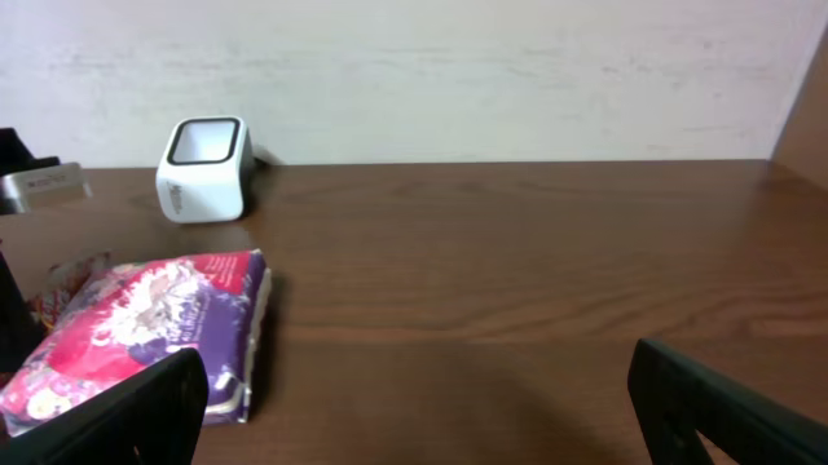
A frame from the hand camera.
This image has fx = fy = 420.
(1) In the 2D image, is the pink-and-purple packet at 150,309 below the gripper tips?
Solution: No
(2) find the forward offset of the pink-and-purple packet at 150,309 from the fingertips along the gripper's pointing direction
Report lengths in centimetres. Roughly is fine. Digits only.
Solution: 15
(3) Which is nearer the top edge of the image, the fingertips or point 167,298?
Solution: Point 167,298
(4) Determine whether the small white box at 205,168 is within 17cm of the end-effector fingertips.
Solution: No
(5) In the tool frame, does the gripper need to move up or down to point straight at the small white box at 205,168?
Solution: down
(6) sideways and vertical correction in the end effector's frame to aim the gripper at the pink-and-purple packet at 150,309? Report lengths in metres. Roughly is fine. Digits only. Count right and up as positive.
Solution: -0.17, -0.08
